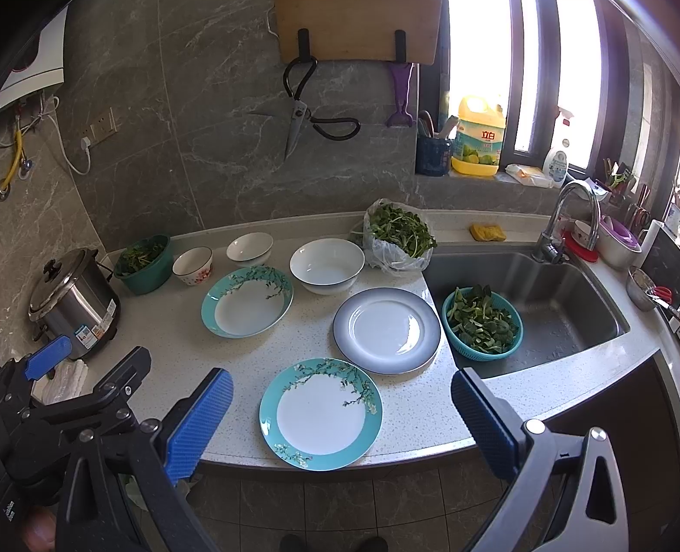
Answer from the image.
Query: Looking at this photo, is point x=177, y=126 or point x=309, y=437 farther from where the picture was taken? Answer in a sentence.
Result: Of point x=177, y=126 and point x=309, y=437, the more distant from the viewpoint is point x=177, y=126.
Query: Looking at this photo, is point x=361, y=75 or point x=419, y=154 farther from where the picture was taken? Answer in a sentence.
Result: Of point x=361, y=75 and point x=419, y=154, the more distant from the viewpoint is point x=419, y=154.
Query: Looking at this photo, is point x=321, y=450 or point x=350, y=107 farther from where the picture was taken? Answer in a sentence.
Result: Of point x=321, y=450 and point x=350, y=107, the more distant from the viewpoint is point x=350, y=107.
Query: Give the depth of point x=182, y=310 relative to the camera. [inches] Round it. Answer in a sentence.
Result: The depth of point x=182, y=310 is 23 inches.
